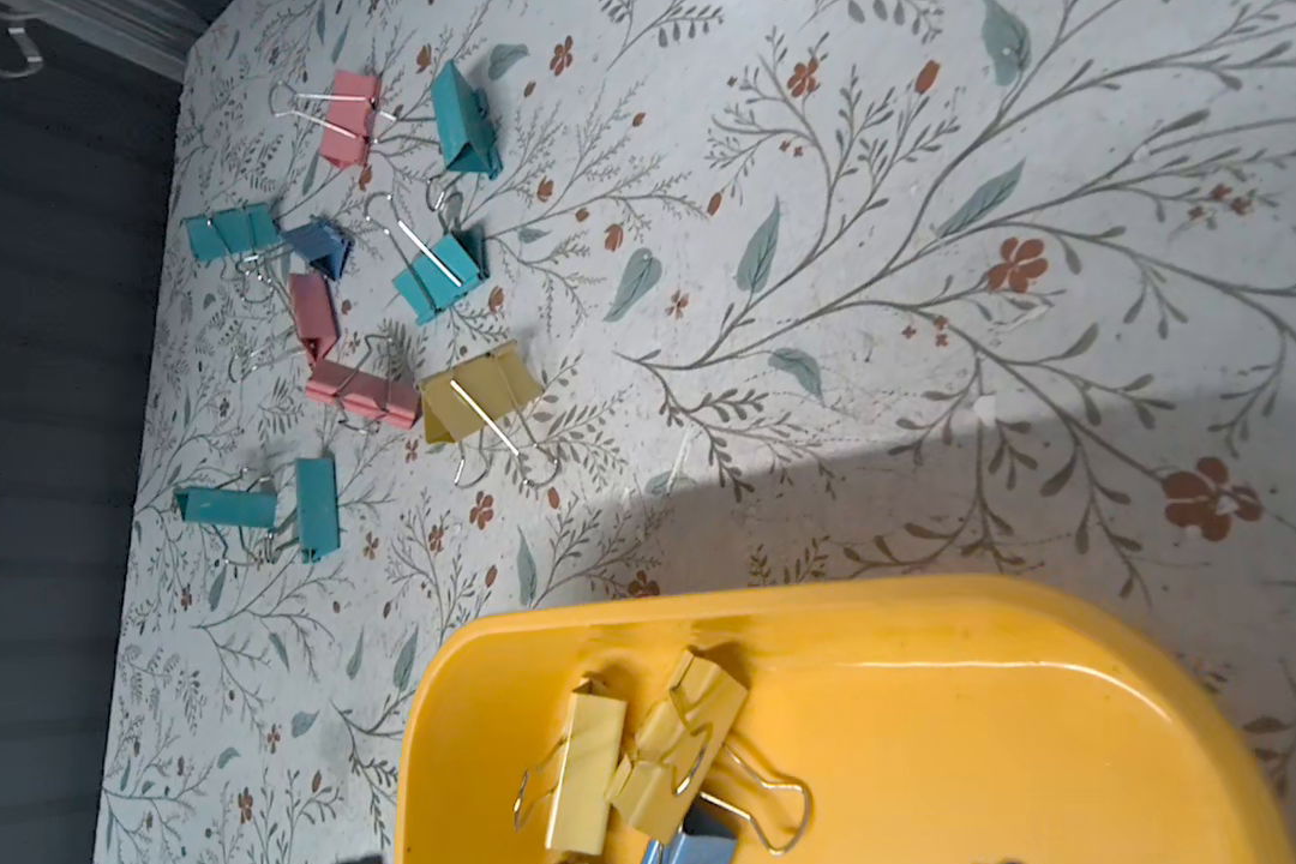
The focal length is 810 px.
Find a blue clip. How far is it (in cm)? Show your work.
Pixel: (315, 472)
Edge pixels: (315, 459), (319, 559)
Span in the image = sqrt((319 - 315)^2 + (559 - 459)^2) = 100 px
Real span: about 5.4 cm
Depth = focal length * real span / span in the image = 810 * 5.4 / 100 = 43.7 cm
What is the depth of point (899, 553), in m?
0.24
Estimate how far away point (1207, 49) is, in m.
0.21
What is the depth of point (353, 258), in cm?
48.8
